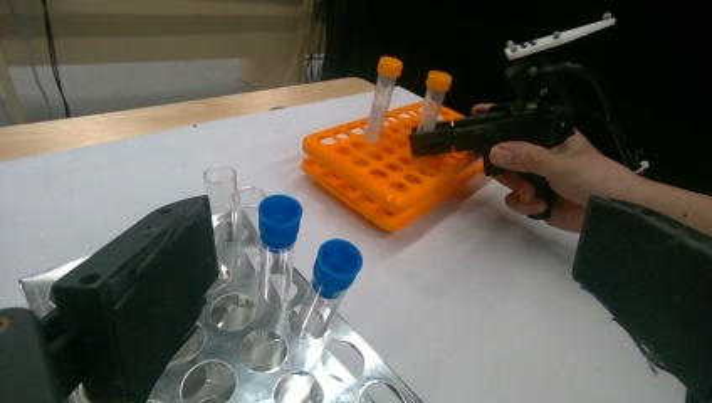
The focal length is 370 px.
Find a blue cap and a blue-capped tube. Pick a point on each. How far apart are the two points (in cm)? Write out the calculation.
Blue cap: pixel (281, 207), depth ≈ 14.1 cm
Blue-capped tube: pixel (340, 261), depth ≈ 13.3 cm
Offset across the image ≈ 3.0 cm
Depth offset = 14.1 - 13.3 = 0.8 cm
Total distance = √(offset across the image² + depth offset²) = √(3.0² + 0.8²) = 3.1 cm
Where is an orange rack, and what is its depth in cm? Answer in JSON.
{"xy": [392, 185], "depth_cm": 32.1}
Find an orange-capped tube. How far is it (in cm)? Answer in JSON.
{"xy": [388, 69], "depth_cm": 32.3}
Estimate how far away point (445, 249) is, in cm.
33.8
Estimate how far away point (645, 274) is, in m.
0.072
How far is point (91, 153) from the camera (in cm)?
34.0
